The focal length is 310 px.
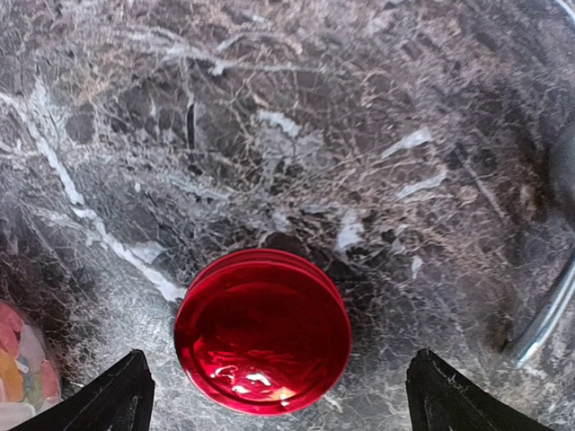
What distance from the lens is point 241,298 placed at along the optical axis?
0.306ft

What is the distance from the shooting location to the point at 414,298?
11.1 centimetres

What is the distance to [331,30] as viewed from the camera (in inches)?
4.04

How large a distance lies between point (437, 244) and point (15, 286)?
191mm

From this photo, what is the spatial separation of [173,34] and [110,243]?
0.282 ft

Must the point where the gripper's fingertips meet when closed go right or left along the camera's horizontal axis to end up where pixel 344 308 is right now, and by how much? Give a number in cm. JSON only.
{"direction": "right", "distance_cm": 2.2}

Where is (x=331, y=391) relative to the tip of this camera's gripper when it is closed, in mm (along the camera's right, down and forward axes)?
(21, 22, 20)

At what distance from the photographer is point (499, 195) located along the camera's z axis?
0.355ft

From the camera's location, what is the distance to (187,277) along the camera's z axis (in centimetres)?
10.9

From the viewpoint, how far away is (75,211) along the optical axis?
0.107m

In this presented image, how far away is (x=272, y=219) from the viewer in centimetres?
10.8

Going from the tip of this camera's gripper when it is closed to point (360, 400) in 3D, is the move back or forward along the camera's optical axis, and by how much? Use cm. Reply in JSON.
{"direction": "forward", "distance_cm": 2.1}

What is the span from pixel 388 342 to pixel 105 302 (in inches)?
4.59

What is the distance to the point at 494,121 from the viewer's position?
106 mm

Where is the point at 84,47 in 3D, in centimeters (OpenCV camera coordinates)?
(-8.5, -7.3, 10.1)

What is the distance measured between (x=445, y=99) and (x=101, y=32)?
0.479 feet

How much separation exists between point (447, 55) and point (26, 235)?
0.657 feet

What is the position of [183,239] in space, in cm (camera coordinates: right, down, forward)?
(-3.5, 0.8, 10.8)

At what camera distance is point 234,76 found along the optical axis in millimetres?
104

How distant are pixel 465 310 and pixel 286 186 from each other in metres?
0.093

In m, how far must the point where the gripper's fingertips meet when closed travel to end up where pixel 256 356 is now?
0.010

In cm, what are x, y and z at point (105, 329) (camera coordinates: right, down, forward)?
(-7.4, 4.8, 11.1)
